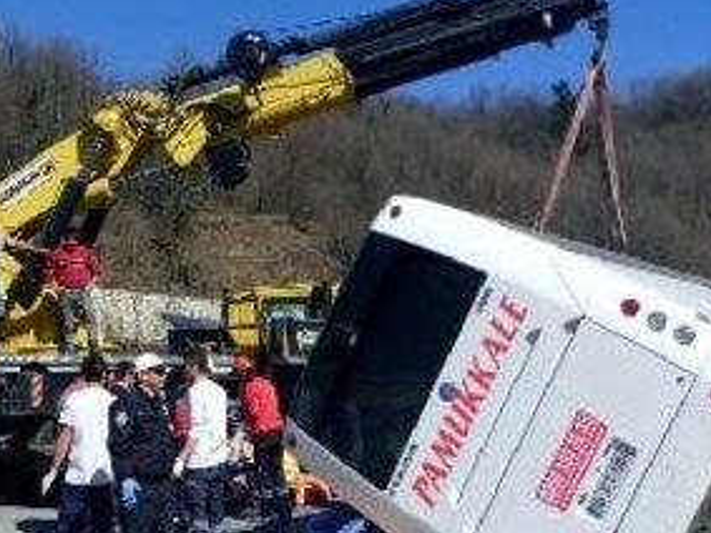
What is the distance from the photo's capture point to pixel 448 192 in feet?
217

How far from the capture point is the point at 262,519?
44.6ft

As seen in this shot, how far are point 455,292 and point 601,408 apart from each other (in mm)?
1210

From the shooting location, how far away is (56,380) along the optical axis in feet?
44.5

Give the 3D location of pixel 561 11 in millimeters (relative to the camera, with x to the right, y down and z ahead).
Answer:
(2123, -2648, 14987)

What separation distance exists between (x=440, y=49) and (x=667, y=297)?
26.3 feet

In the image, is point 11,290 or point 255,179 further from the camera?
point 255,179

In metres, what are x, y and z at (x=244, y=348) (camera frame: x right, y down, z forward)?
(-1.41, 1.04, 17.85)

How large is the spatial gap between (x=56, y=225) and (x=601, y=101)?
580 centimetres

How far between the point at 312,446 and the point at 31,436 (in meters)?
5.64

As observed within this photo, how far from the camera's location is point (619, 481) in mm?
7439

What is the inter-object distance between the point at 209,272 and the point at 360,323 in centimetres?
3270

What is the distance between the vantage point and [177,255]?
1601 inches

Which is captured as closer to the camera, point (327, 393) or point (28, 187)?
point (327, 393)

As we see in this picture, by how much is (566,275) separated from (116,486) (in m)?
3.45

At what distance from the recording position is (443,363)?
8300mm

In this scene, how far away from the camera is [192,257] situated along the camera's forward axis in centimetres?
4140

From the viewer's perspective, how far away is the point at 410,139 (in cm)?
6747

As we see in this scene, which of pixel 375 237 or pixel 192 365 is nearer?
pixel 375 237

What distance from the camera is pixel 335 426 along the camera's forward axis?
897 centimetres

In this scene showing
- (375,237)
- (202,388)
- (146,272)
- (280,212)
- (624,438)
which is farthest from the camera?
(280,212)

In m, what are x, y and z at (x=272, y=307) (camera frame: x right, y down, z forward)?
(-1.11, 0.55, 18.76)

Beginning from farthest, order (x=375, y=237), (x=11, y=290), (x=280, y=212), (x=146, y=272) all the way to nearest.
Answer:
1. (x=280, y=212)
2. (x=146, y=272)
3. (x=11, y=290)
4. (x=375, y=237)
